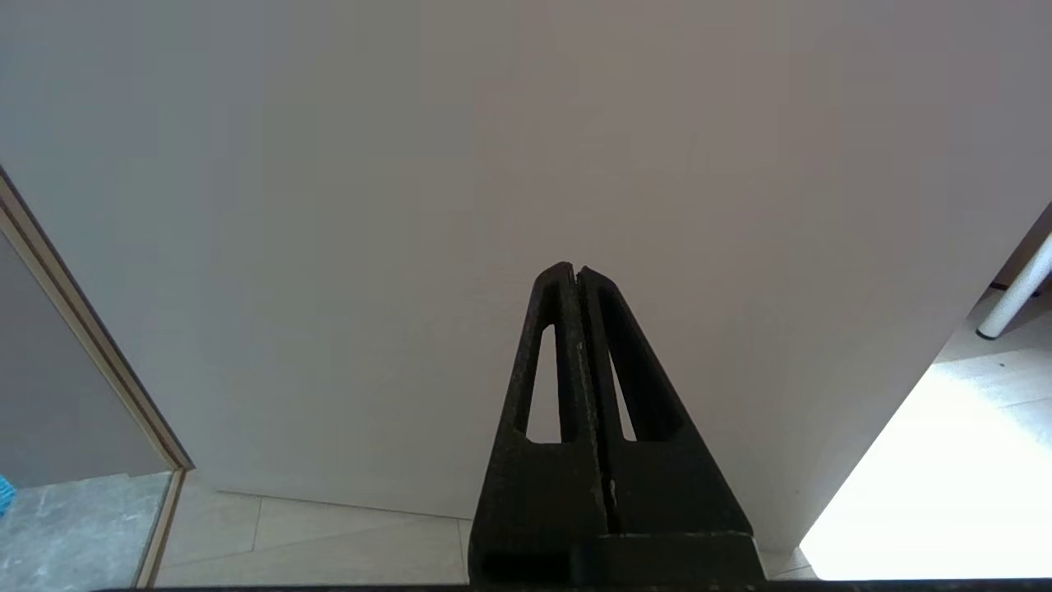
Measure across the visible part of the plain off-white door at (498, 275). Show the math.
Physical size ~ 92.1 cm
Edge pixels: (76, 275), (992, 275)
Size in the image = 992 - 76 = 916 px
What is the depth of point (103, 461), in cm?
88.5
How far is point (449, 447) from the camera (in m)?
0.747
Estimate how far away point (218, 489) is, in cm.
90.8
